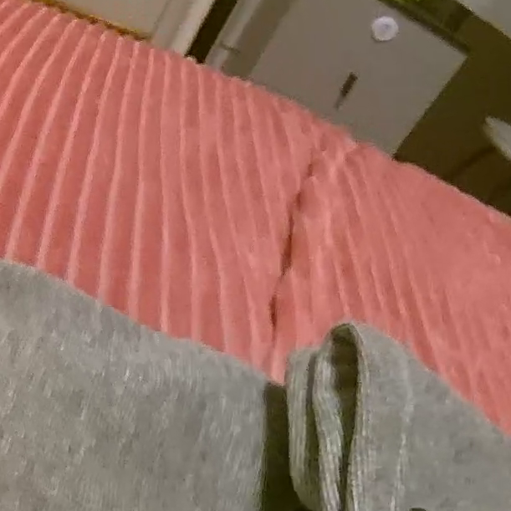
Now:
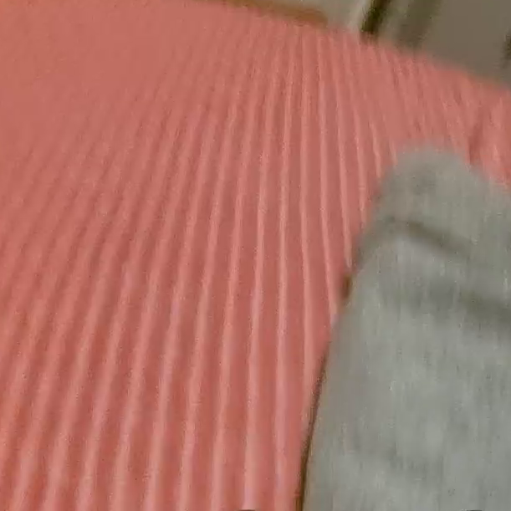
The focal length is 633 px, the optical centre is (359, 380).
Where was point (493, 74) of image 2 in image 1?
[329, 115]
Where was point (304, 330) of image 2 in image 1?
out of view
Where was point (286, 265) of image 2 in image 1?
out of view
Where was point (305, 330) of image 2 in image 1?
out of view
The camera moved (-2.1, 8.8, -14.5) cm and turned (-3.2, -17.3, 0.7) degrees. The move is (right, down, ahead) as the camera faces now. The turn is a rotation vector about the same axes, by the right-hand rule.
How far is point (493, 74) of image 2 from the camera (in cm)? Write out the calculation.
In image 1: (329, 115)
Lens distortion: too large to triangulate
Depth by eye ≈ 134.9 cm
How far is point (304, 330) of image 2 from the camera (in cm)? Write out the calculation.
In image 1: out of view, so can't triangulate
Depth by eye ≈ 27.9 cm
